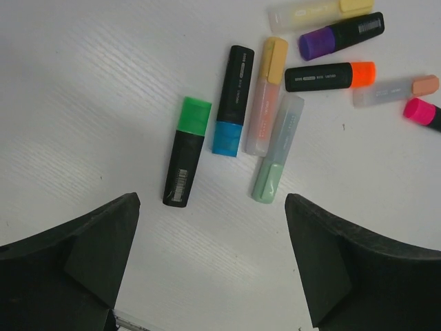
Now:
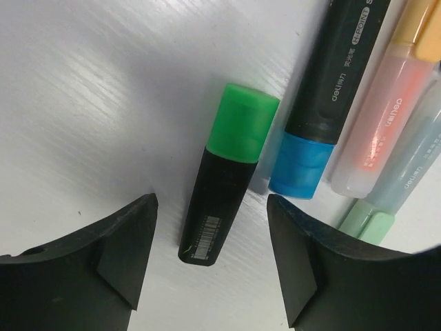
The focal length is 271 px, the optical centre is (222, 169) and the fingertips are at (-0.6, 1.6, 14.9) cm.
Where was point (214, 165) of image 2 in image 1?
[182, 136]
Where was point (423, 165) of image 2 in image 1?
[289, 135]
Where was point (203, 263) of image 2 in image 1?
[179, 204]
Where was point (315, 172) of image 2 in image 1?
[235, 141]
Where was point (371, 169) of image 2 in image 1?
[264, 138]
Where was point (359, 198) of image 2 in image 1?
[263, 157]
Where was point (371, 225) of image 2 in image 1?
[270, 172]
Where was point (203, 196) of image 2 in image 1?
[177, 156]
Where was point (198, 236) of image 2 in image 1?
[175, 184]
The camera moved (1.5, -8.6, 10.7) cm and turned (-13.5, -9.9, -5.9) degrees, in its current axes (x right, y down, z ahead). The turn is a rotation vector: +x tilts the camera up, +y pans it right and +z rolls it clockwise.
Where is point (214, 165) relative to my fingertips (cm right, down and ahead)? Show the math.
In image 1: (182, 136)
Lens distortion: small
Corrected for the turn = (182, 136) rotated by (13.5, 9.9, 5.9) degrees = (235, 67)
Parallax in y = 67 - 165 = -98 px
Pixels from centre = 67 - 169 = -102 px
Depth = (focal length * move down - pixels from centre * move ahead) / parallax = (271 * (-8.6) - (-102) * 10.7) / (-98) = (-2330.6 - (-1091.4)) / (-98) = -1239.2 / (-98) = 12.6 cm
Right of the camera = (x - centre x) * depth / focal length = (214 - 222) * 12.6 / 271 = -0.4 cm
Down from the camera = (y - centre y) * depth / focal length = (165 - 169) * 12.6 / 271 = -0.2 cm
Offset = (right, down, depth) - fingertips = (-0.4, -0.2, 12.6) - (-0.6, 1.6, 14.9) = (0.2, -1.8, -2.3) cm
Between the fingers? no
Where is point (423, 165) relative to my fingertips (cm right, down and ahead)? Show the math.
In image 1: (289, 135)
Lens distortion: small
Corrected for the turn = (289, 135) rotated by (13.5, 9.9, 5.9) degrees = (355, 73)
Parallax in y = 73 - 165 = -92 px
Pixels from centre = 73 - 169 = -96 px
Depth = (focal length * move down - pixels from centre * move ahead) / parallax = (271 * (-8.6) - (-96) * 10.7) / (-92) = (-2330.6 - (-1027.2)) / (-92) = -1303.4 / (-92) = 14.2 cm
Right of the camera = (x - centre x) * depth / focal length = (423 - 222) * 14.2 / 271 = 10.5 cm
Down from the camera = (y - centre y) * depth / focal length = (165 - 169) * 14.2 / 271 = -0.2 cm
Offset = (right, down, depth) - fingertips = (10.5, -0.2, 14.2) - (-0.6, 1.6, 14.9) = (11.1, -1.8, -0.7) cm
Between the fingers? no
